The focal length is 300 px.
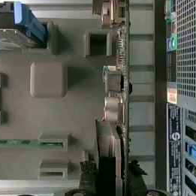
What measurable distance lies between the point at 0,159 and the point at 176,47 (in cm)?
26.2

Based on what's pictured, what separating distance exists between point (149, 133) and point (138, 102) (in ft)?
0.142

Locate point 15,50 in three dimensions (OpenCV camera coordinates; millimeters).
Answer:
(-106, -61, 375)

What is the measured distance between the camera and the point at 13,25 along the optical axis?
22.6 cm

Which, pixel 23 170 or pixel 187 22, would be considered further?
pixel 23 170

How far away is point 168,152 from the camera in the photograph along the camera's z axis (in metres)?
0.381

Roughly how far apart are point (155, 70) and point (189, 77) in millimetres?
83

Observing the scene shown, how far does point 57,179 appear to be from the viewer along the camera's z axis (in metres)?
0.376

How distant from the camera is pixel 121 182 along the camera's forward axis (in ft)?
0.430

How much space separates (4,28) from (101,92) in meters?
0.185

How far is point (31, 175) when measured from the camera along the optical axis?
1.283 feet

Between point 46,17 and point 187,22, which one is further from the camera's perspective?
point 46,17

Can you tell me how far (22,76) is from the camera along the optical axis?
379mm

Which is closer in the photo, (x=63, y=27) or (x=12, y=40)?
(x=12, y=40)

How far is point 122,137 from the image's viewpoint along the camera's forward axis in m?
0.141

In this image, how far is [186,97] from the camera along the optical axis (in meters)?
0.306

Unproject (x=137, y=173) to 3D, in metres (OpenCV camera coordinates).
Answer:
(0.019, 0.035, 0.140)

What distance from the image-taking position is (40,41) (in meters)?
0.328

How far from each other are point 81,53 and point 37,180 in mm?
177

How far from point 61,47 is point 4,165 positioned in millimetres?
170

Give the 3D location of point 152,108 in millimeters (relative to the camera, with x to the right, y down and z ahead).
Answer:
(72, 14, 394)
